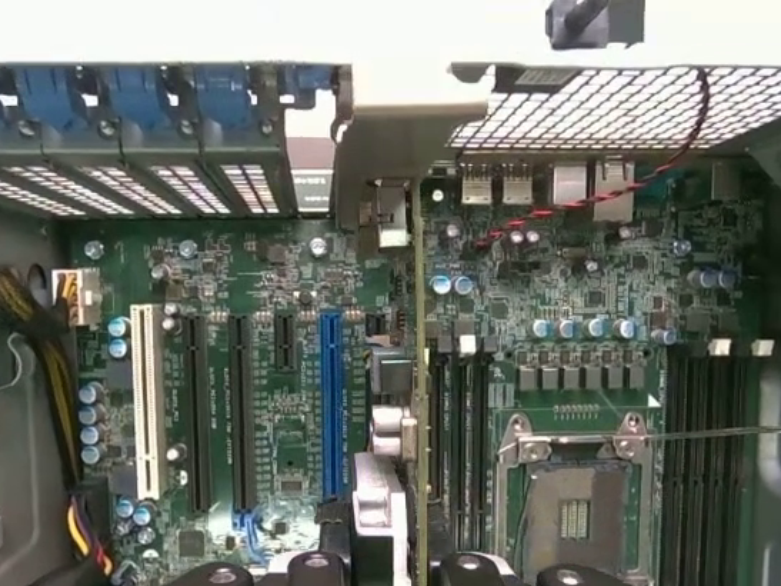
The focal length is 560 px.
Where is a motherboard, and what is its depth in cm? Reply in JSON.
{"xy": [249, 349], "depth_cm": 25.6}
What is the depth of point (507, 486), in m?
0.27
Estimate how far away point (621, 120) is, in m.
0.19
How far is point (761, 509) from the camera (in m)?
0.27
